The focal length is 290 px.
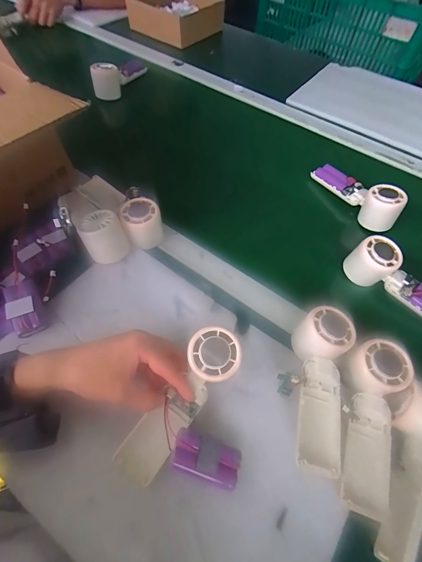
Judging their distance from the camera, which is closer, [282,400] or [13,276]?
[282,400]

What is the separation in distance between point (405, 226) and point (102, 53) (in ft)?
3.202

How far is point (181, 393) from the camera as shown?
0.295 meters

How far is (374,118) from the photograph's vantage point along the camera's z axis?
64.4cm

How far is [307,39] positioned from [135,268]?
1.279 metres

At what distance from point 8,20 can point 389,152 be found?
1.052m

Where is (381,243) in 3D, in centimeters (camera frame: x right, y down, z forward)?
(23.3, -5.2, 39.7)

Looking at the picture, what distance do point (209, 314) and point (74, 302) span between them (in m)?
0.175

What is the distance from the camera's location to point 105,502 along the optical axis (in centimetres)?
27.1

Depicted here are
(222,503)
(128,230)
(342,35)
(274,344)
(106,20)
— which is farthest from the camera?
(342,35)

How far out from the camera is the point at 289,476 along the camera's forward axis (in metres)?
0.290

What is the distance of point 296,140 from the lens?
649mm

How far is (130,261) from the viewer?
0.411 m

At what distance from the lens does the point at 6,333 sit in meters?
0.356

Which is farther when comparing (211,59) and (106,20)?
(106,20)

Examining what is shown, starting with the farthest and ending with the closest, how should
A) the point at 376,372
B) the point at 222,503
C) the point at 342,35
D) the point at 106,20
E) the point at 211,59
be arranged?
the point at 342,35 → the point at 106,20 → the point at 211,59 → the point at 376,372 → the point at 222,503

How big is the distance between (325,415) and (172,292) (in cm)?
22.8

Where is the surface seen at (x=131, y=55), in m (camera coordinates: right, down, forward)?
(-0.206, -0.586, 0.754)

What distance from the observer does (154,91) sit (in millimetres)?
747

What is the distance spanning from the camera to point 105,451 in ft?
0.947

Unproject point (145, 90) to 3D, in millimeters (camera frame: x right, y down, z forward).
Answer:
(-165, -477, 728)

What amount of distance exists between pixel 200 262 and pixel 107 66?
52.9 cm

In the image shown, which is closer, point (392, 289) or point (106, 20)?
point (392, 289)
